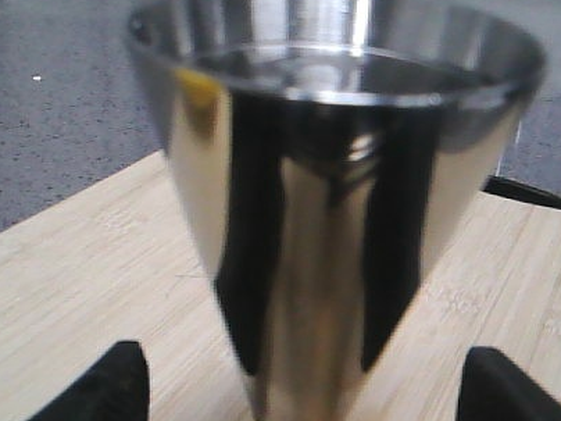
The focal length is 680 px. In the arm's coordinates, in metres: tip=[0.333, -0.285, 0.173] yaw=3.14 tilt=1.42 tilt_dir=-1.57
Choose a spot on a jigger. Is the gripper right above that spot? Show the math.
Jigger: pixel (329, 197)
Where the gripper would land: (306, 390)
Offset right in the image ≈ -0.001 m
Offset up in the image ≈ -0.025 m (measured parallel to the ground, though from here the point appears above the landing spot)
Image right, in the arm's axes = (cos(yaw), sin(yaw)) = (cos(3.14), sin(3.14)) = (-1.000, 0.002)
Image up, in the arm's axes = (-sin(yaw), cos(yaw)) = (-0.002, -1.000)
Move = offset right * image right + offset up * image up = -0.001 * (-1.000, 0.002) + (-0.025) * (-0.002, -1.000) = (0.001, 0.025) m
Target = tip + move = (0.333, -0.285) + (0.001, 0.025) = (0.334, -0.260) m
Distance to move = sqrt(0.001^2 + 0.025^2) = 0.025 m
Lined up (within 0.02 m)? 0.025 >= 0.02, so no
